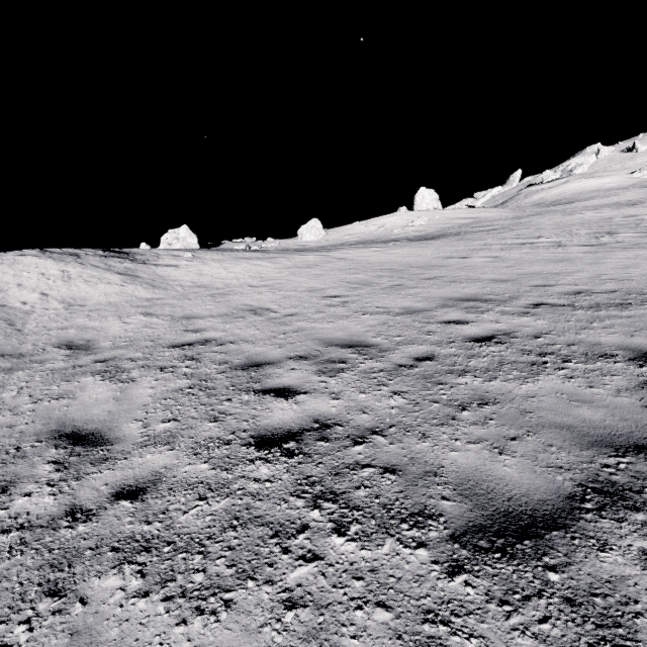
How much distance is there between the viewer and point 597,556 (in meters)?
1.97

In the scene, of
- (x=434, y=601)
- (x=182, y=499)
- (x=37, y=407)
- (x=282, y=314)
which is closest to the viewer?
(x=434, y=601)

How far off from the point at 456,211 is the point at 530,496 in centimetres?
4101

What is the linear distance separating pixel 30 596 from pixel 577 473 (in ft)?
13.2

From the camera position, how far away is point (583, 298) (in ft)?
24.7

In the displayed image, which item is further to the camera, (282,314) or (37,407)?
(282,314)

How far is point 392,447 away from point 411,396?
41.8 inches

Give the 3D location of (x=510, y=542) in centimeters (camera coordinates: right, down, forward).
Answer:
(122, 143, 212)

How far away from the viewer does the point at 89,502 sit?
9.29 ft

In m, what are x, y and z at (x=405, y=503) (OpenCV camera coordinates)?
(0.64, 1.40, 2.51)

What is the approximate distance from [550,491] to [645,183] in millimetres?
87538

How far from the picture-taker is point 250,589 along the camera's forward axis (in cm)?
200

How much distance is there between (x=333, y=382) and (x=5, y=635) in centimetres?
355

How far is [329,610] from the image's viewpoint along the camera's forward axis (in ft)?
6.06

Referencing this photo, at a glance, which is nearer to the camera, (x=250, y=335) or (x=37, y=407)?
(x=37, y=407)

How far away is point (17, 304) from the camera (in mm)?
9633

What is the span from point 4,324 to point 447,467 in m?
10.6

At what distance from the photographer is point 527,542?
210 cm

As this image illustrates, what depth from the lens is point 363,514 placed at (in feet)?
8.07

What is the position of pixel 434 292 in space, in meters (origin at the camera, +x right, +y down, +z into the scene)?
(3.18, -0.89, 9.30)

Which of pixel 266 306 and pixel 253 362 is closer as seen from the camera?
pixel 253 362

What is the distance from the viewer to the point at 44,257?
46.0ft

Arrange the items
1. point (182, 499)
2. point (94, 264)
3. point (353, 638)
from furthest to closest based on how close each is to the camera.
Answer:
point (94, 264) > point (182, 499) > point (353, 638)
